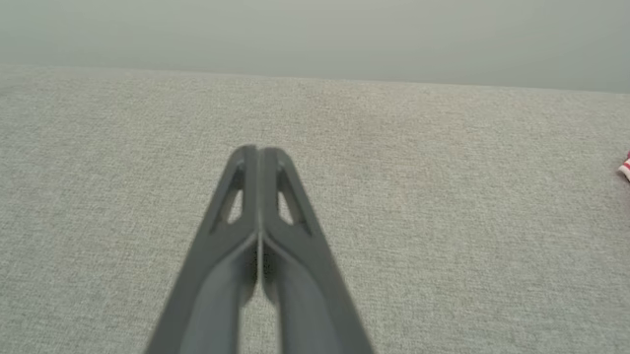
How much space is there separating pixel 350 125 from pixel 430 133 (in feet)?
0.188

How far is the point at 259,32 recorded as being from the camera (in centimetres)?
61.2

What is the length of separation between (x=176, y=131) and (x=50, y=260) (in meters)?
0.128

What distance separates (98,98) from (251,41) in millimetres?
289

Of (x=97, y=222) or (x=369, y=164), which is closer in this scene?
(x=97, y=222)

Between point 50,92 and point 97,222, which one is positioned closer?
point 97,222

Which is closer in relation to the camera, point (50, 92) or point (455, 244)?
point (455, 244)

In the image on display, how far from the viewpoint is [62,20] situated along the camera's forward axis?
24.66 inches

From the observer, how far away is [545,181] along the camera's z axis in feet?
1.091

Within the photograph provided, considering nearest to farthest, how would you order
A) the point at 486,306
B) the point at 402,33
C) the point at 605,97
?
the point at 486,306
the point at 605,97
the point at 402,33

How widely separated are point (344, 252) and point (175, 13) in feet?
1.529

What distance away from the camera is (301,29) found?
23.77 inches

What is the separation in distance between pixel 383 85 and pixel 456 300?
0.225 metres

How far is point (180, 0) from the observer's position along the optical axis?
0.592 m

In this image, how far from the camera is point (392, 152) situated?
1.129ft

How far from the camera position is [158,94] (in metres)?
0.383

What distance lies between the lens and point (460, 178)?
1.072 ft

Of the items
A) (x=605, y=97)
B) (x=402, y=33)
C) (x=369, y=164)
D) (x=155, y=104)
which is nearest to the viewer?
(x=369, y=164)

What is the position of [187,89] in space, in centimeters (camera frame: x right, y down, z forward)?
(-10.8, -7.4, 39.5)

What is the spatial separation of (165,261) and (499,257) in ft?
0.571

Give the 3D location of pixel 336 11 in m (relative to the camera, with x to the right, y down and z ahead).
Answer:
(0.026, -0.203, 0.585)

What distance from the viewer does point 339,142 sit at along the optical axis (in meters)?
0.347

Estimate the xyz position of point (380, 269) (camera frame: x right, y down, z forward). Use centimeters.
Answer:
(3.2, 4.6, 26.2)
